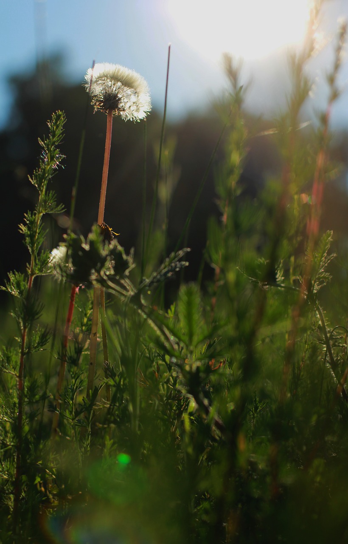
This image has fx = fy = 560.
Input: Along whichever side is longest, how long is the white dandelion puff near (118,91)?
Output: Around 42 mm
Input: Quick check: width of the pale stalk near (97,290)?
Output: Around 3 mm
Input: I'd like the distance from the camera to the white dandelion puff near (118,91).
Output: Around 316 mm
